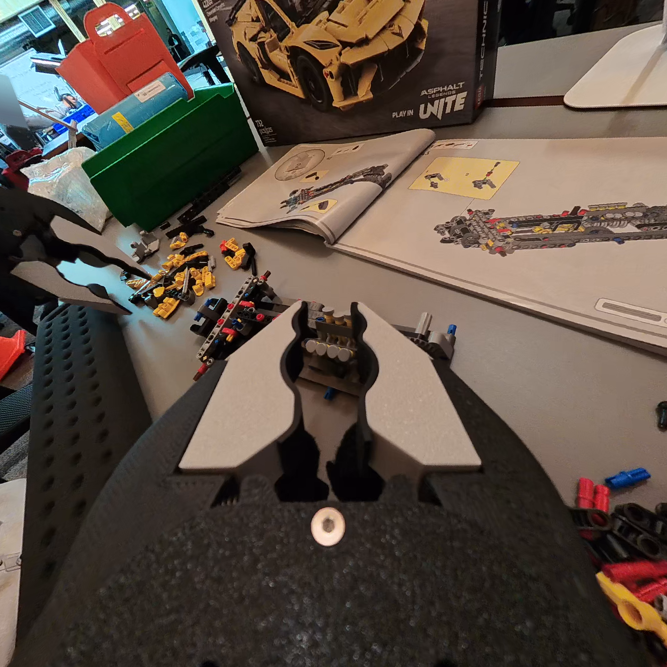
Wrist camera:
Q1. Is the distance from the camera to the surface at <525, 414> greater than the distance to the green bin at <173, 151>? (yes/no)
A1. no

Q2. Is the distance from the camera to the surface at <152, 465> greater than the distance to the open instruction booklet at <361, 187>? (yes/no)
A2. no

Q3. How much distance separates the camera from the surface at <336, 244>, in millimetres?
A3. The camera is 283mm from the surface at <336, 244>.

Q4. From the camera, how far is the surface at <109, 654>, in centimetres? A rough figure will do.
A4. 4cm, roughly.

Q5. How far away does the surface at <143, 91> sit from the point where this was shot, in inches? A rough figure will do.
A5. Somewhere near 38in.

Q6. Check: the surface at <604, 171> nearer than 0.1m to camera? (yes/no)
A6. no

